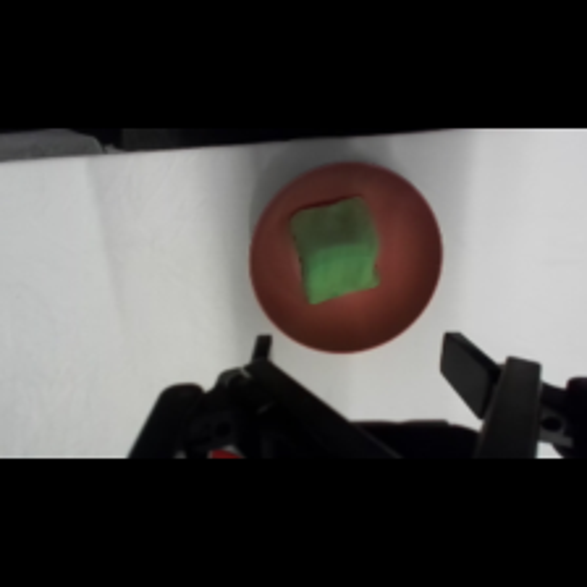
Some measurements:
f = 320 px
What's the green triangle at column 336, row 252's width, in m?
Edge to edge, the green triangle at column 336, row 252 spans 0.075 m.
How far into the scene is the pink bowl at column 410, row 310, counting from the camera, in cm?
The pink bowl at column 410, row 310 sits 30.7 cm from the camera.
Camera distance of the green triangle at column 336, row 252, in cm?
The green triangle at column 336, row 252 lies at roughly 29.3 cm from the camera.
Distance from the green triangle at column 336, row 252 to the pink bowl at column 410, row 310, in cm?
The segment joining the pink bowl at column 410, row 310 and the green triangle at column 336, row 252 has a length of 9.2 cm.
